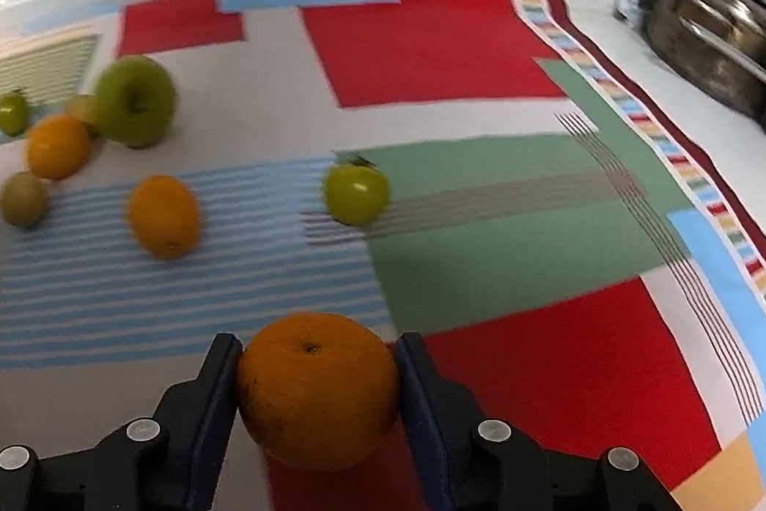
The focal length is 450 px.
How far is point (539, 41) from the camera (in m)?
0.34
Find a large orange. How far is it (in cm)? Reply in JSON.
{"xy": [317, 378], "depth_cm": 9.2}
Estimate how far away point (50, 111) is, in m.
0.26
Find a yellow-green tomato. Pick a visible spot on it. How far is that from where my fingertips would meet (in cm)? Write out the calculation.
Where the fingertips would meet: at (321, 347), depth ≈ 12.9 cm
Yellow-green tomato: at (357, 190), depth ≈ 18.6 cm
Ahead = object depth - fingertip depth = 18.6 - 12.9 = 5.7 cm
Right of the fingertips ≈ 1.5 cm
Down from the fingertips ≈ -5.0 cm
Total distance = √(ahead² + right² + down²) = √(5.7² + 1.5² + (-5.0)²) = 7.7 cm
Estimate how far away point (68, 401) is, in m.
0.14
